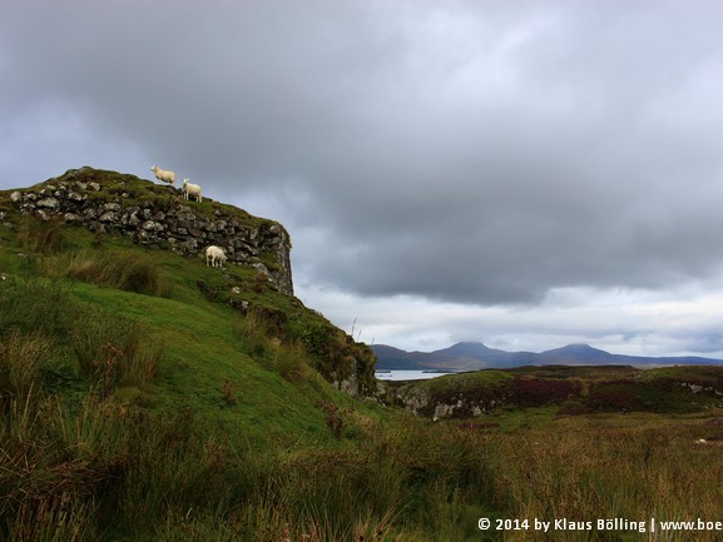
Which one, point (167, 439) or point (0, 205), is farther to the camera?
point (0, 205)

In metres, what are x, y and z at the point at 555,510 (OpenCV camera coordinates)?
(2.21, 2.73, 4.93)

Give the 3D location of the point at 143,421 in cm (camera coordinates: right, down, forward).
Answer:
(-256, 177, 529)

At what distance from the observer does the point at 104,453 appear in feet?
13.8

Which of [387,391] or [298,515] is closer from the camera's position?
[298,515]

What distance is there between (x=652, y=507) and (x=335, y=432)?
219 inches

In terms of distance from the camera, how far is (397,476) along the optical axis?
236 inches

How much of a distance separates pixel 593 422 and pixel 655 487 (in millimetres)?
42253

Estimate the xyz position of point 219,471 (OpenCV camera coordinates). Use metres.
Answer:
(-1.55, 2.20, 4.88)

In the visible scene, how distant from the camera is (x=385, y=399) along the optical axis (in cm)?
2259

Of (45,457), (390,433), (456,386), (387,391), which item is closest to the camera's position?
(45,457)

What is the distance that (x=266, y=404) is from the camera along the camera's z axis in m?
8.60

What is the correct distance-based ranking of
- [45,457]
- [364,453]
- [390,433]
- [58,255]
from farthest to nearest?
1. [58,255]
2. [390,433]
3. [364,453]
4. [45,457]

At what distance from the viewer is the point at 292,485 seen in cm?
467

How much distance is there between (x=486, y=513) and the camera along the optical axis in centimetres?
608

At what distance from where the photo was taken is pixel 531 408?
2176 inches

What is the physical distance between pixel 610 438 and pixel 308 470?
16.7 m

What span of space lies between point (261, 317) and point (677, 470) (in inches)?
535

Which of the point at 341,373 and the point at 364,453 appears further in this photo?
the point at 341,373

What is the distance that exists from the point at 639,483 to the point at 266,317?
1391 cm

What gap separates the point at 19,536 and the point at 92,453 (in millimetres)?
1121

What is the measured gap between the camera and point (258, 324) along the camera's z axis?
47.5ft

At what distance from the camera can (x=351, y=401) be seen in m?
14.0
